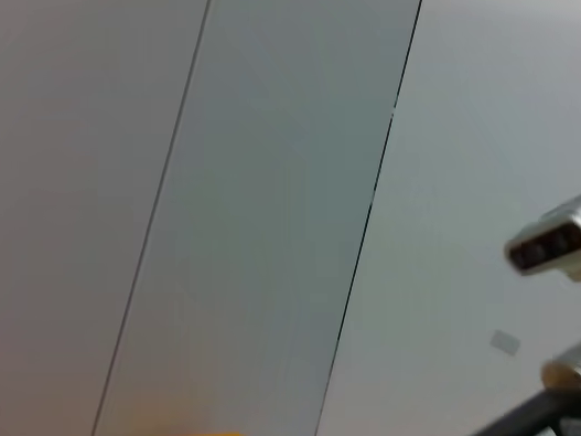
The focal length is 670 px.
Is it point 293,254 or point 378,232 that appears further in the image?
point 378,232

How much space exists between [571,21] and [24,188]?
66.2 cm

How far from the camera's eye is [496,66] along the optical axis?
2.710 feet

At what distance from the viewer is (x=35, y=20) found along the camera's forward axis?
0.396 m

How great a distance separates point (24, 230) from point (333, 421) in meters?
0.532

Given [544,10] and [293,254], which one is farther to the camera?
[544,10]

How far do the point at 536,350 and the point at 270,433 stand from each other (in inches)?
12.22

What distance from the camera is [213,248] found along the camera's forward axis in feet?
1.902

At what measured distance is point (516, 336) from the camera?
765 mm

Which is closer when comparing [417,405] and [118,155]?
[118,155]

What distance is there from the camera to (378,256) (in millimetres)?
847

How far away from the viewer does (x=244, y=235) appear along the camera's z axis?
0.619 metres

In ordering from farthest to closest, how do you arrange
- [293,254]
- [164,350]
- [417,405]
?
[417,405] → [293,254] → [164,350]

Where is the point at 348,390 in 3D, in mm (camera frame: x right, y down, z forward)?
(73, 214, 834)

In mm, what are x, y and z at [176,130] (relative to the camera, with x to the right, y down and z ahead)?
(-86, -66, 515)

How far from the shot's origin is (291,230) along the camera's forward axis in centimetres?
69.3

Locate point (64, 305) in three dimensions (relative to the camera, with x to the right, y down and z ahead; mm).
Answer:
(-150, 58, 450)

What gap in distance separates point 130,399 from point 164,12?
0.290 m

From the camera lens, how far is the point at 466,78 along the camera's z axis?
2.753ft

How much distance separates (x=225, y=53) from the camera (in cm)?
55.0

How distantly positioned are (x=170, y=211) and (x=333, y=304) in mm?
347

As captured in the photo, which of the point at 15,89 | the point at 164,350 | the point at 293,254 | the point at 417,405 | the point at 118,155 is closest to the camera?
the point at 15,89

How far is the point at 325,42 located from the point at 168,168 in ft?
0.847
